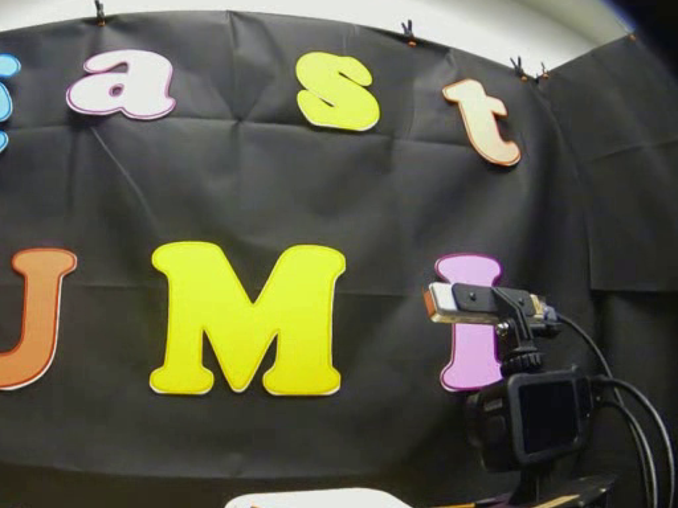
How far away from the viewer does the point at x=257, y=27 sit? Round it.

Looks like 86 centimetres.

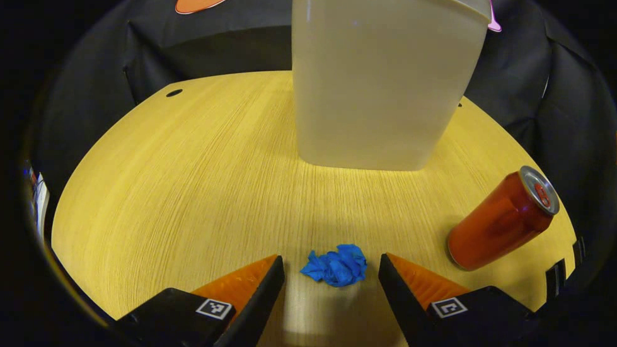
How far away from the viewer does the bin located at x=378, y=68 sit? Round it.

Looks like 13 centimetres.

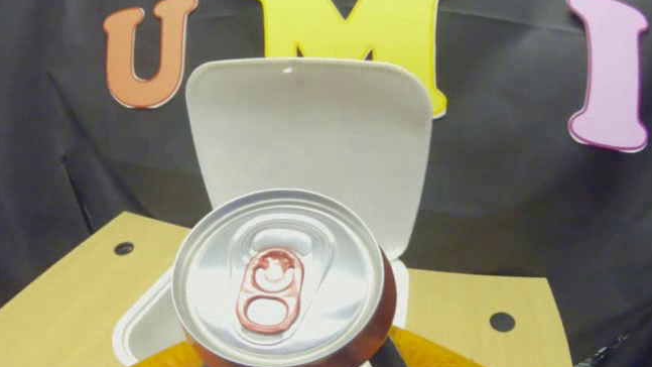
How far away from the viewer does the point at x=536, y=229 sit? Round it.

Looks like 53 centimetres.

